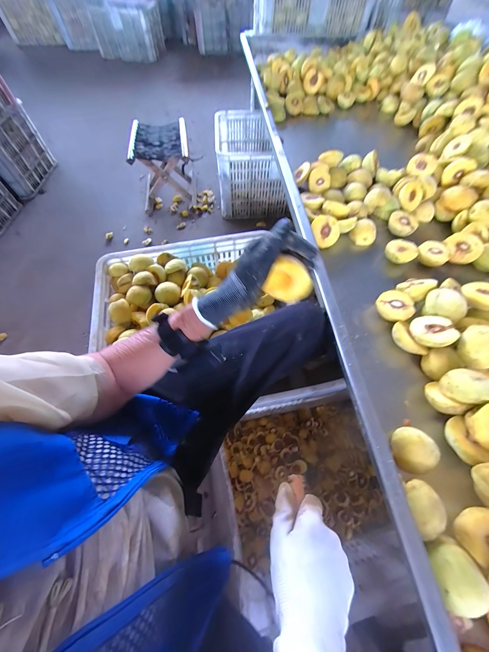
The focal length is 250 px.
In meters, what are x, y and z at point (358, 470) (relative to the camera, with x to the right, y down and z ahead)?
(0.308, 0.392, 0.667)

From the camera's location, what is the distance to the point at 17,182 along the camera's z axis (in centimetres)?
109.7

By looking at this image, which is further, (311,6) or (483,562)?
(311,6)

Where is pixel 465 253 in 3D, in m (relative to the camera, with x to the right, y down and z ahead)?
(0.482, -0.158, 0.536)

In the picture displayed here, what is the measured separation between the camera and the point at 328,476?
61.9 centimetres

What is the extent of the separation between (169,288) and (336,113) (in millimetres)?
953

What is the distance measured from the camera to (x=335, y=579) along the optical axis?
0.223m

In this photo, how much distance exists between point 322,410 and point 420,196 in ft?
2.056

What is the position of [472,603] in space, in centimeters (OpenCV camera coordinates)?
(24.0, 29.2, 26.0)

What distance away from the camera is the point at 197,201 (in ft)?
4.033

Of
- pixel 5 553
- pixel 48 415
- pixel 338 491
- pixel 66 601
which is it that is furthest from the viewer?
pixel 338 491

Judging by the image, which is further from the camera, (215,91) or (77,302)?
(215,91)

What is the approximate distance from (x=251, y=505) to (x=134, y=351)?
1.630ft

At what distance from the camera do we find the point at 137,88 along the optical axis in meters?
1.730

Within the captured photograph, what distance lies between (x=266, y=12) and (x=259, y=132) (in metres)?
0.511

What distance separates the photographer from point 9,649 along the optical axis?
5.24 inches

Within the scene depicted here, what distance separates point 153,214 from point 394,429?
1.257 metres

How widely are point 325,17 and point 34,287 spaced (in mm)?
1853

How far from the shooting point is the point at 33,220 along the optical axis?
116.3 cm

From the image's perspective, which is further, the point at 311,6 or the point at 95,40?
the point at 95,40

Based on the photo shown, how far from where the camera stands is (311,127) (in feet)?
2.908

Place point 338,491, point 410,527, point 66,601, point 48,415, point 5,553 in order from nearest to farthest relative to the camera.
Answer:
point 5,553
point 66,601
point 48,415
point 410,527
point 338,491

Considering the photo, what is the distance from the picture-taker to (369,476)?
2.192 feet
